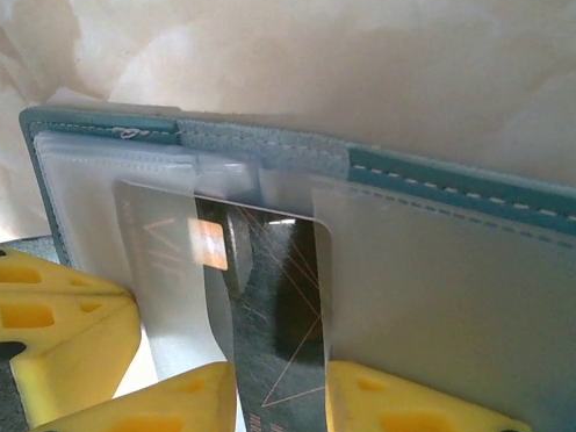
1. The spot at (103, 261) farther than the spot at (400, 268) by? Reply in plain English.
The gap is 0.045 metres.
2. So how far away from us is the spot at (109, 66) in this picture? Reply in plain English.
It's about 0.102 metres away.
3. Is it the case that the spot at (351, 260) lies farther from the camera than the spot at (110, 367)? (Y/N)
N
4. What distance separates the spot at (193, 136) from the camera? Reply in plain English.
It's roughly 0.093 metres from the lens.
5. Straight-line distance, the spot at (193, 136) to the spot at (251, 391)? Reply in plain English.
The distance is about 0.061 metres.
